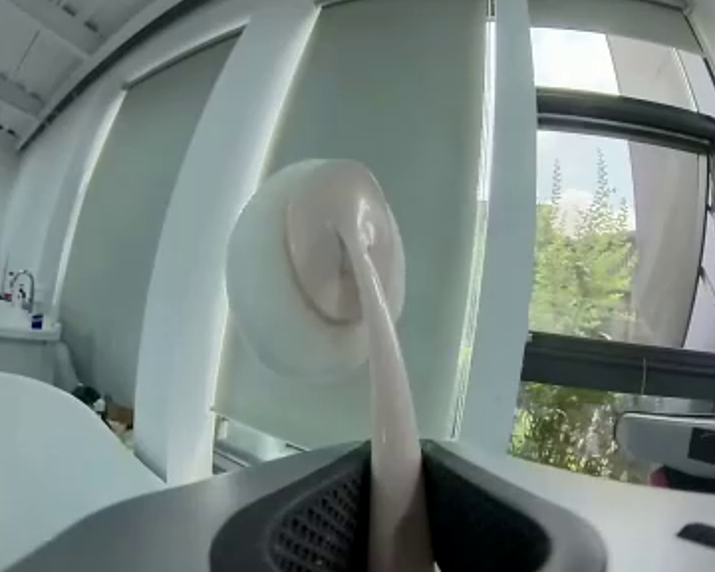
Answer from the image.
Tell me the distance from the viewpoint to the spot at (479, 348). Approx. 50.1 cm
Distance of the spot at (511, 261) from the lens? Approx. 50.7 cm
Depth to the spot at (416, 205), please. Approx. 83.7 cm
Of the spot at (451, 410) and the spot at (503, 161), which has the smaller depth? The spot at (503, 161)
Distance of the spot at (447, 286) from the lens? Approx. 76.1 cm
